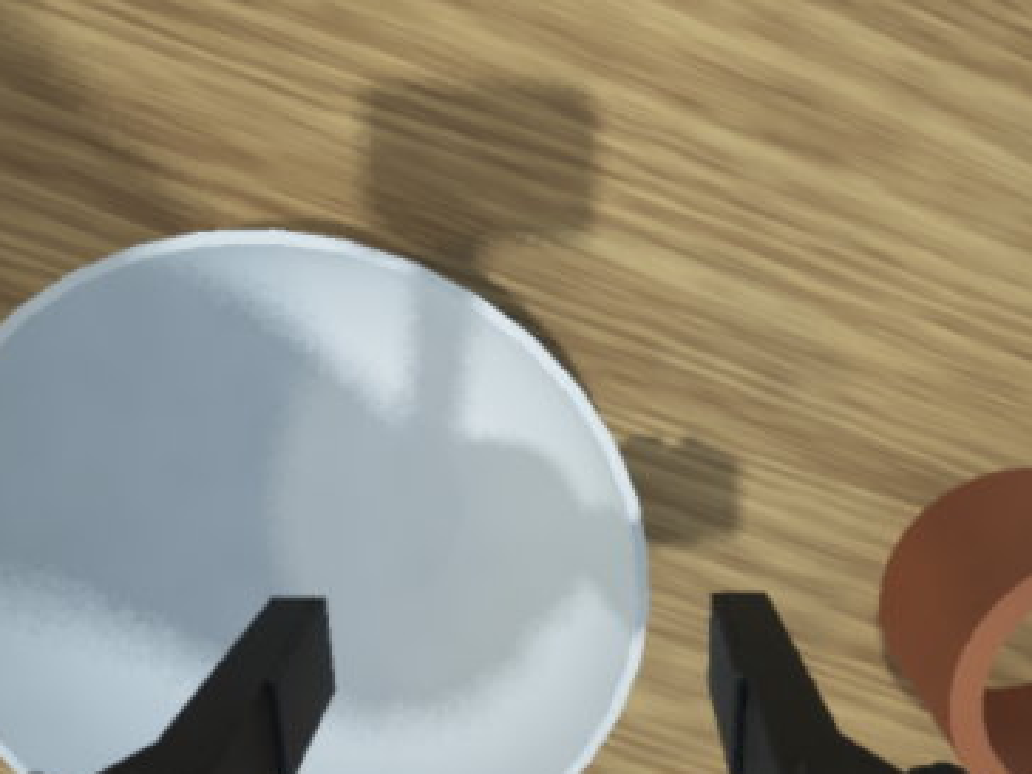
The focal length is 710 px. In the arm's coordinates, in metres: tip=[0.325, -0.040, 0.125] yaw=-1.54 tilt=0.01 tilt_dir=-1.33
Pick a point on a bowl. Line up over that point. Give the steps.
Bowl: at (287, 474)
Where the gripper would land: (540, 457)
Gap right in the image ≈ -0.083 m
Gap up in the image ≈ -0.009 m
Image right, in the arm's axes = (cos(yaw), sin(yaw)) = (cos(-1.54), sin(-1.54)) = (0.031, -1.000)
Image up, in the arm's axes = (-sin(yaw), cos(yaw)) = (1.000, 0.031)
Move = gap right * image right + gap up * image up = -0.083 * (0.031, -1.000) + (-0.009) * (1.000, 0.031) = (-0.012, 0.083) m
Goal = tip + move = (0.325, -0.040) + (-0.012, 0.083) = (0.313, 0.043) m
Distance to move = sqrt((-0.012)^2 + 0.083^2) = 0.084 m
Lined up already (within 0.02 m)? 0.084 >= 0.02, so no
